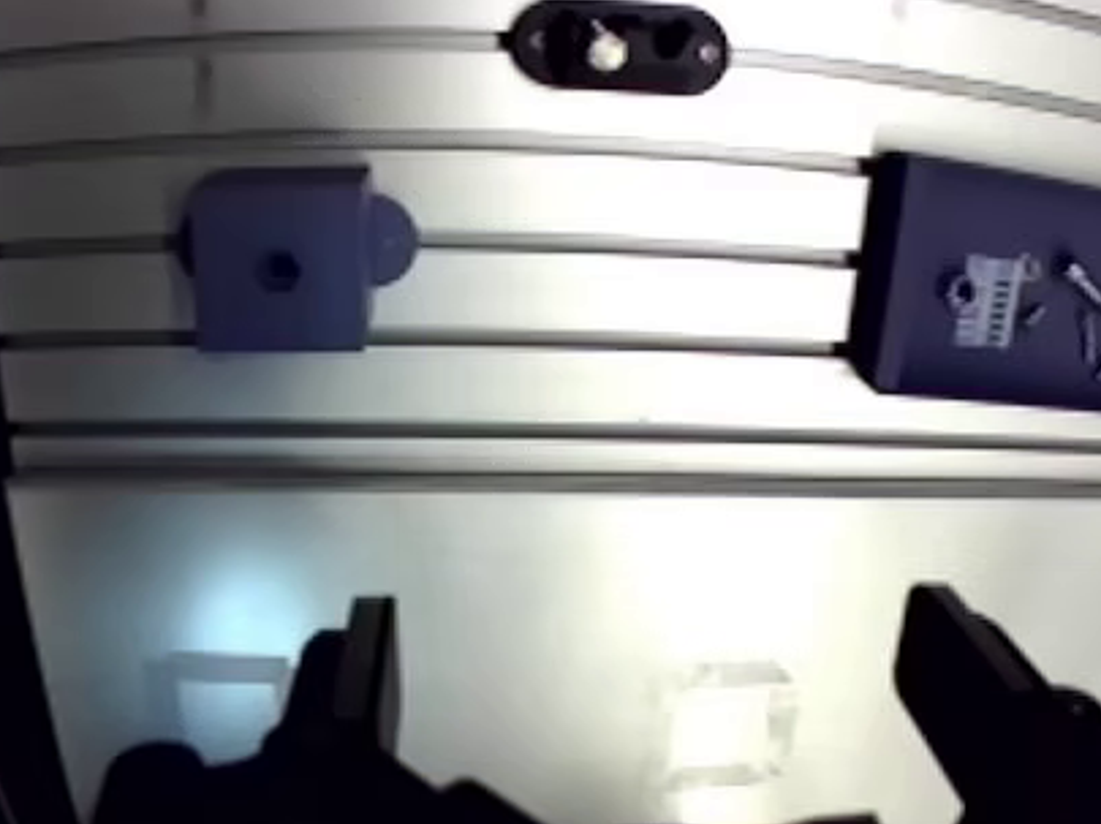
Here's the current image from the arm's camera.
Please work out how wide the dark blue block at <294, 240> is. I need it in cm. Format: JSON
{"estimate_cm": 8}
